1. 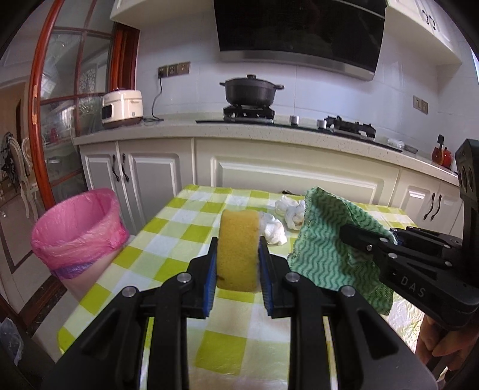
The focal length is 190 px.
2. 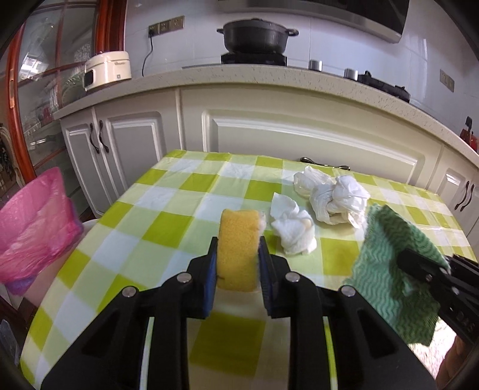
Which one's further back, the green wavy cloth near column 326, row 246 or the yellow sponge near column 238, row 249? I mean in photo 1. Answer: The green wavy cloth, it's more distant.
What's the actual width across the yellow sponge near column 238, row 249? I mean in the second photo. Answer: About 24 millimetres.
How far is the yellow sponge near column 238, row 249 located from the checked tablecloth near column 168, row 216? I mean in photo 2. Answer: 177 millimetres
